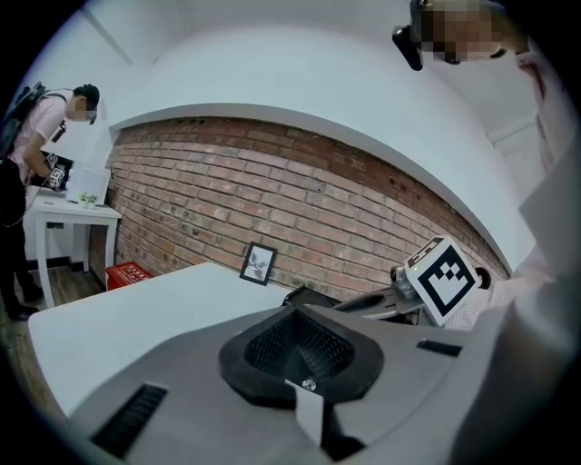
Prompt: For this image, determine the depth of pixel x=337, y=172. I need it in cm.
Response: 56.5 centimetres

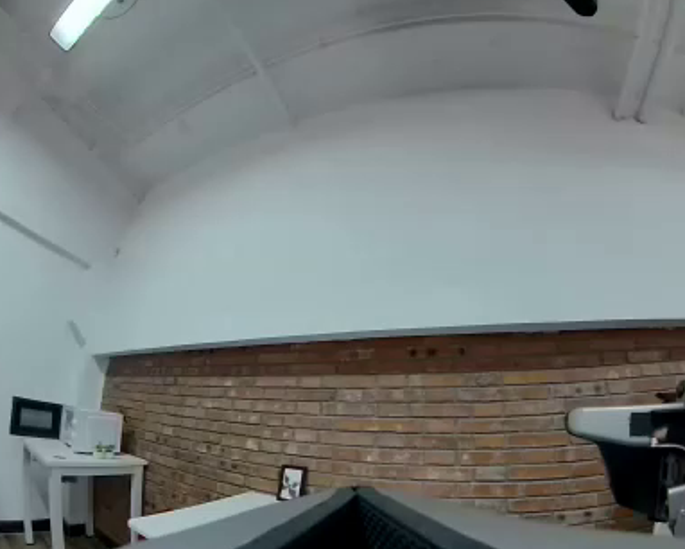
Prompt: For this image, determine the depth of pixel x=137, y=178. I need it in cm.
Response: 238.1 centimetres

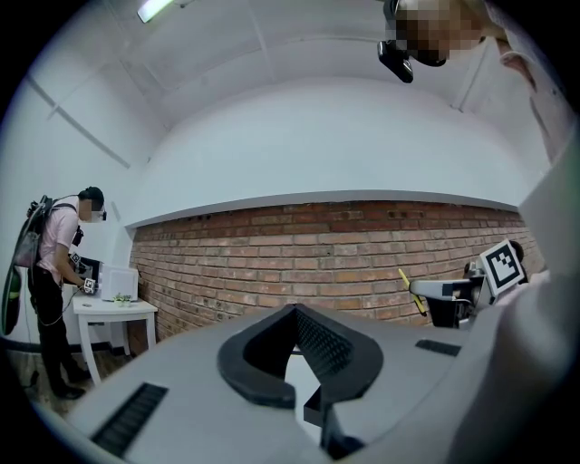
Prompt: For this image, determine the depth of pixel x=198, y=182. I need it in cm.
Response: 74.5 centimetres

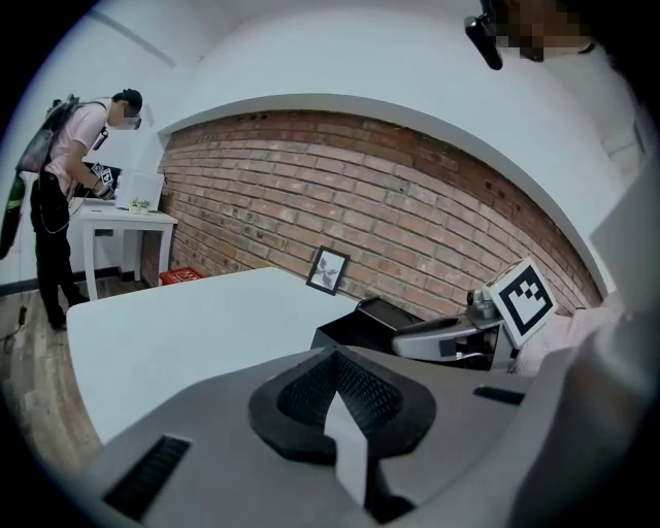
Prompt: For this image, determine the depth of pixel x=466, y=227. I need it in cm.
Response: 46.1 centimetres

